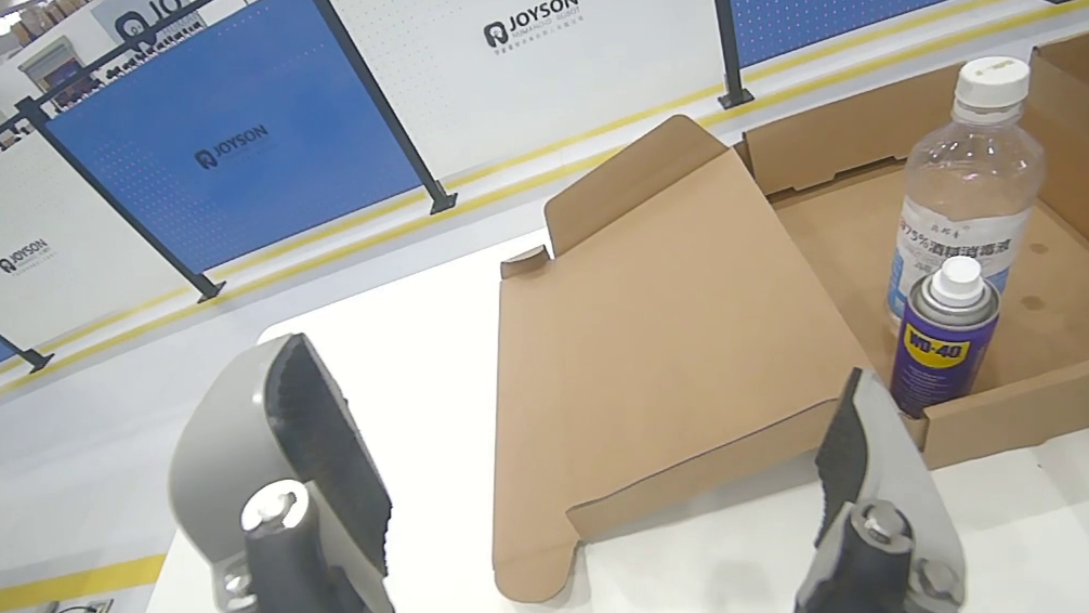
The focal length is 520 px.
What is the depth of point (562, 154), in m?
2.436
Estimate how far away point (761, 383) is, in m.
0.322
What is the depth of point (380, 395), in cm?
50.6
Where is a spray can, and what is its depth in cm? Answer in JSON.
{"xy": [950, 309], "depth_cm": 25.5}
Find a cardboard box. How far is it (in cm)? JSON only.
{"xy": [681, 349], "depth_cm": 37.2}
